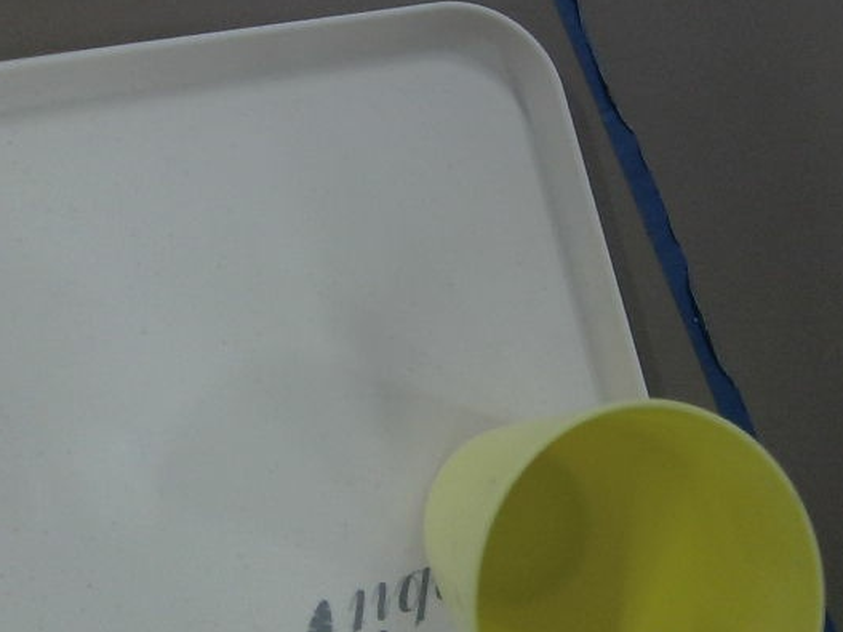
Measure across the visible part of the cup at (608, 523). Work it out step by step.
Actual size ≈ 9.9 cm
Endpoints: (424, 523), (808, 523)
Size in the image = 808 - 424 = 384 px
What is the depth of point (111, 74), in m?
0.218
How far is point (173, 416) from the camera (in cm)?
21.1
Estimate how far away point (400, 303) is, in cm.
23.1
